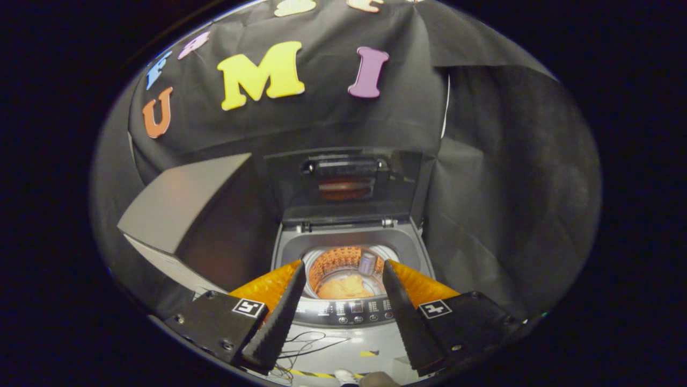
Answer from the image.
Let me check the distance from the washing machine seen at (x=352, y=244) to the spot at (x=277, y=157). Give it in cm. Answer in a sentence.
It's about 32.2 centimeters.
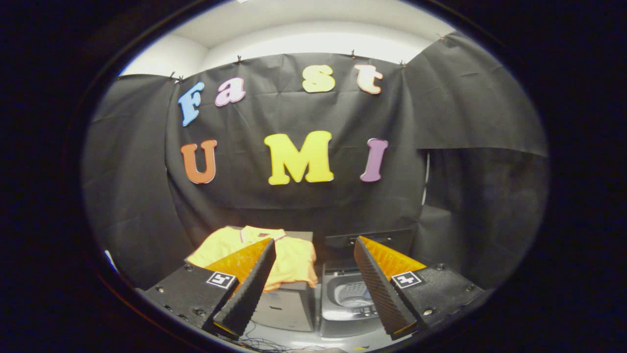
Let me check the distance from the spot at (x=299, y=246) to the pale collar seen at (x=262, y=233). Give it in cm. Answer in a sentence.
It's about 15.5 centimeters.
